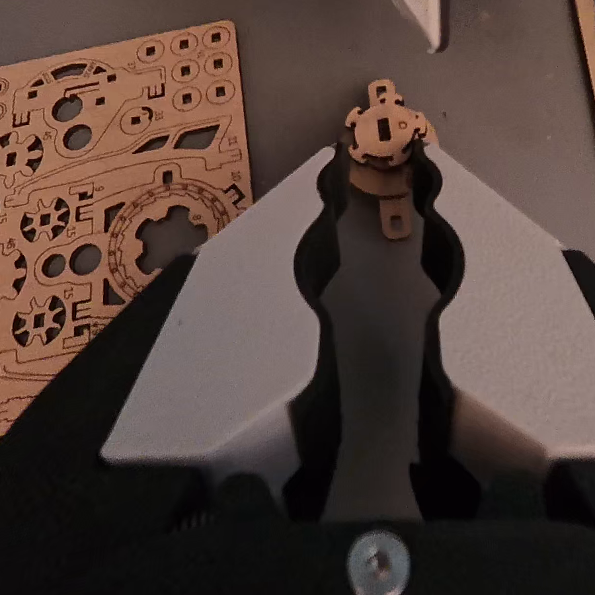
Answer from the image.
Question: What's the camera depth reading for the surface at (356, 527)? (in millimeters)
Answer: About 58 millimeters.

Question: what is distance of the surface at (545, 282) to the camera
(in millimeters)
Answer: About 84 millimeters.

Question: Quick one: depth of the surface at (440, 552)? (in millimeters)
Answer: About 55 millimeters.

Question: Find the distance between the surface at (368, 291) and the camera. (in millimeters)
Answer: About 161 millimeters.

